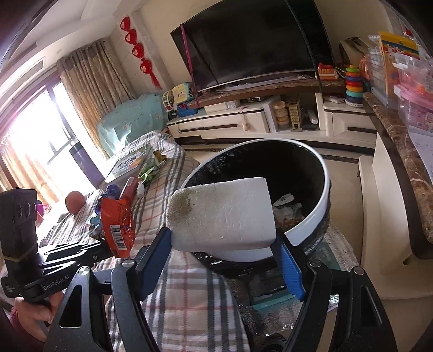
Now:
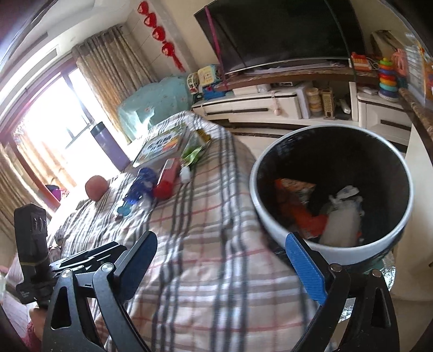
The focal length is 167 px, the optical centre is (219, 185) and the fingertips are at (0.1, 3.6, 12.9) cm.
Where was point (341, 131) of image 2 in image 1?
[273, 144]
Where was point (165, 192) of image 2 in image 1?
[125, 205]
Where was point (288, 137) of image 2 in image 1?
[220, 155]
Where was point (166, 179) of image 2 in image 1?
[126, 195]
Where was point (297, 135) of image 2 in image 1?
[229, 152]
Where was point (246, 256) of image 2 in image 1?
[171, 251]
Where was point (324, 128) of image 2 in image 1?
[258, 143]
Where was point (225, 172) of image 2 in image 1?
[167, 188]
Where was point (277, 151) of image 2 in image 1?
[208, 168]
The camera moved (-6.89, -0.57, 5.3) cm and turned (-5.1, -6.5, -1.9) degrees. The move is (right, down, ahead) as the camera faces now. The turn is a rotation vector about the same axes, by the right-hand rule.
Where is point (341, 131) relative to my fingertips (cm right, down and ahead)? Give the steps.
In image 1: (273, 144)
Lens distortion: too large to triangulate
Depth by eye ≈ 19.4 cm
Right of the camera ≈ 18.6 cm
Down from the camera ≈ -8.3 cm
From the fingertips = (right, down, depth) − fingertips = (18.6, -8.3, 19.4) − (0.1, 3.6, 12.9) = (18.5, -11.9, 6.5) cm
Between the fingers? no
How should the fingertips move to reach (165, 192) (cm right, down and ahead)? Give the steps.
In image 1: (125, 205)
Lens distortion: too large to triangulate
Depth by eye ≈ 27.6 cm
Right of the camera ≈ -9.2 cm
Down from the camera ≈ 1.2 cm
From the fingertips = (right, down, depth) − fingertips = (-9.2, 1.2, 27.6) − (0.1, 3.6, 12.9) = (-9.3, -2.4, 14.7) cm
Between the fingers? no
